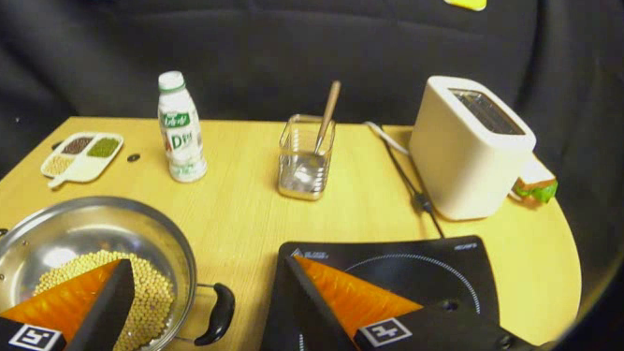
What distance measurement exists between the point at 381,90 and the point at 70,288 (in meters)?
0.791

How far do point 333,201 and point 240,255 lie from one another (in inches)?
6.79

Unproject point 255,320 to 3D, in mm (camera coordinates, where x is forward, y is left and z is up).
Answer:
(301, 46, -187)

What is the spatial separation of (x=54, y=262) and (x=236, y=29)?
0.643m

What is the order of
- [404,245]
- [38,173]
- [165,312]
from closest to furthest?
1. [165,312]
2. [404,245]
3. [38,173]

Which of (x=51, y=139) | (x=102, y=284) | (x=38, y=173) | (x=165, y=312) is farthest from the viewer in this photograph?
(x=51, y=139)

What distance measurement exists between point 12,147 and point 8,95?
0.203 m

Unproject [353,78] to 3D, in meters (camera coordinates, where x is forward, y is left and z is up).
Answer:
(0.727, -0.117, 0.269)

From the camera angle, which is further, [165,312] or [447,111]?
[447,111]

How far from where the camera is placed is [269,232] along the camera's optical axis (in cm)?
40.9

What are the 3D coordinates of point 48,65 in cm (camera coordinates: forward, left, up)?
(50.3, 66.9, 31.6)

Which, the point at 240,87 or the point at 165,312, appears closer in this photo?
the point at 165,312

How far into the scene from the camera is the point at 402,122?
0.839 metres

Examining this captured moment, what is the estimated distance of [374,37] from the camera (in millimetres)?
660

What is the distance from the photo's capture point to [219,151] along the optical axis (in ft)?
1.810

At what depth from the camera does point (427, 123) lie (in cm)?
51.1

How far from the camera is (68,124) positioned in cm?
57.2

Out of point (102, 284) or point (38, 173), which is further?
point (38, 173)

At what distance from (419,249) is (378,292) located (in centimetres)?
24.4

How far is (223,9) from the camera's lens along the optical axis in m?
0.559

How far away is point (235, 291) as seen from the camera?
328 mm

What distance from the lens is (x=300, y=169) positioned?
445 millimetres

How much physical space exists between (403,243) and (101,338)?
32.3 cm
